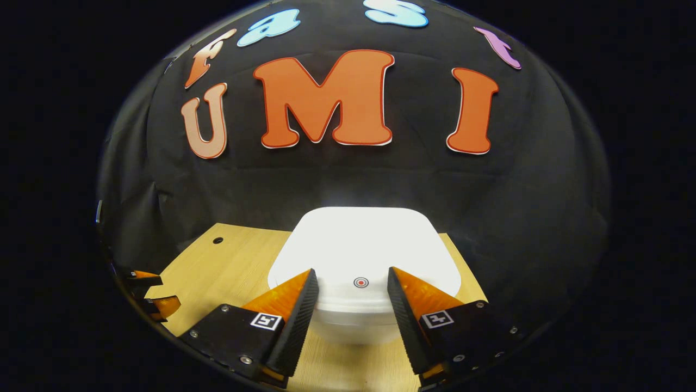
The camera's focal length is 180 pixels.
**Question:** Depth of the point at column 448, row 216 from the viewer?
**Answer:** Around 20.9 inches.

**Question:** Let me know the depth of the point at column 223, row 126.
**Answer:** Around 15.6 inches.

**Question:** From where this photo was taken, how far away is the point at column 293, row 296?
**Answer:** Around 3.9 inches.

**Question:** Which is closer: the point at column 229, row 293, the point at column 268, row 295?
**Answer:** The point at column 268, row 295.

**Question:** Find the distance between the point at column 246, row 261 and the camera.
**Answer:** Around 19.5 inches.

